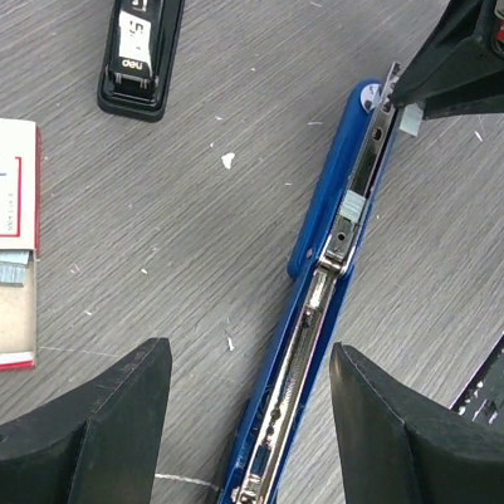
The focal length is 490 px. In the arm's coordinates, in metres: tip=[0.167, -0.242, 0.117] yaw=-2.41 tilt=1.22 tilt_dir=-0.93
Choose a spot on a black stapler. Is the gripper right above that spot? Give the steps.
Black stapler: pixel (145, 21)
Where the gripper would land: (195, 393)
Gap right in the image: about -0.042 m
Gap up in the image: about 0.169 m
Image right, in the arm's axes = (cos(yaw), sin(yaw)) = (cos(-2.41), sin(-2.41)) = (-0.744, -0.668)
Image up, in the arm's axes = (-sin(yaw), cos(yaw)) = (0.668, -0.744)
Move = gap right * image right + gap up * image up = -0.042 * (-0.744, -0.668) + 0.169 * (0.668, -0.744) = (0.144, -0.098) m
New position = tip + move = (0.167, -0.242) + (0.144, -0.098) = (0.311, -0.340) m
Distance to move = sqrt(0.144^2 + (-0.098)^2) = 0.174 m
Lined up (within 0.02 m)? 0.174 >= 0.02, so no
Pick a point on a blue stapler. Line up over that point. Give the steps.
Blue stapler: pixel (332, 235)
Where the gripper would land: (195, 393)
Gap right in the image: about 0.063 m
Gap up in the image: about 0.081 m
Image right, in the arm's axes = (cos(yaw), sin(yaw)) = (cos(-2.41), sin(-2.41)) = (-0.744, -0.668)
Image up, in the arm's axes = (-sin(yaw), cos(yaw)) = (0.668, -0.744)
Move = gap right * image right + gap up * image up = 0.063 * (-0.744, -0.668) + 0.081 * (0.668, -0.744) = (0.007, -0.102) m
New position = tip + move = (0.167, -0.242) + (0.007, -0.102) = (0.174, -0.344) m
Distance to move = sqrt(0.007^2 + (-0.102)^2) = 0.102 m
Lined up before moving (within 0.02 m)? 0.102 >= 0.02, so no
